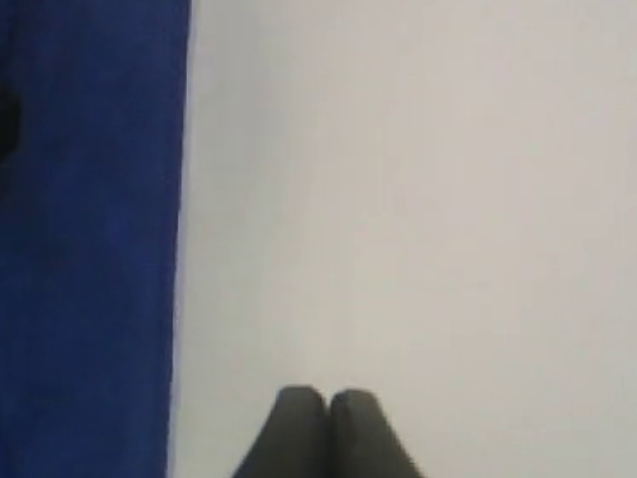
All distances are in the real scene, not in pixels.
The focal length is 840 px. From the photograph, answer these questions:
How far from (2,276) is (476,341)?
5.85 inches

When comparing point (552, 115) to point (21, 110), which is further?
point (21, 110)

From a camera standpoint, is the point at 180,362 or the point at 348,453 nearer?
the point at 348,453

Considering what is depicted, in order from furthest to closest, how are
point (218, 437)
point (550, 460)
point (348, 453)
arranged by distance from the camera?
point (218, 437), point (550, 460), point (348, 453)

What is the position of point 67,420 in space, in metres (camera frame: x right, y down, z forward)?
(-0.075, 0.054, 0.254)

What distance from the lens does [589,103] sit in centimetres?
21.8

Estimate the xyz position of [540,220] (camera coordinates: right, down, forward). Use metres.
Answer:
(0.058, -0.005, 0.219)

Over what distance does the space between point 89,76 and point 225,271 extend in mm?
77

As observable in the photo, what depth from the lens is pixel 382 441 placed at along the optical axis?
0.099m

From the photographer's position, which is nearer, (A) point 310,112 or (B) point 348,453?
(B) point 348,453

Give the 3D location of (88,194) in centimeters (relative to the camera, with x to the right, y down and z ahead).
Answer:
(-7.1, -1.4, 26.1)

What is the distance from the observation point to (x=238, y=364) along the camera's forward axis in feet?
0.796

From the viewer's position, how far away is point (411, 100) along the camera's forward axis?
23.4 cm

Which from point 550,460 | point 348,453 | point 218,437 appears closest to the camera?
point 348,453

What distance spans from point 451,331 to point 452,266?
0.057 feet

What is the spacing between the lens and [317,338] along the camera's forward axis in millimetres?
236

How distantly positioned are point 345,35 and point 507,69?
1.89 inches

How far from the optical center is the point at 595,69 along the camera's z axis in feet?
0.717

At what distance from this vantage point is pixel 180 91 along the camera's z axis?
0.841 feet

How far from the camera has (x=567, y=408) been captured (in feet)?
0.696

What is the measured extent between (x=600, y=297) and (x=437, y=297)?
41mm

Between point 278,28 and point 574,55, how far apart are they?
0.085 m

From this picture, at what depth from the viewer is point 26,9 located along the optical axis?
0.276 metres
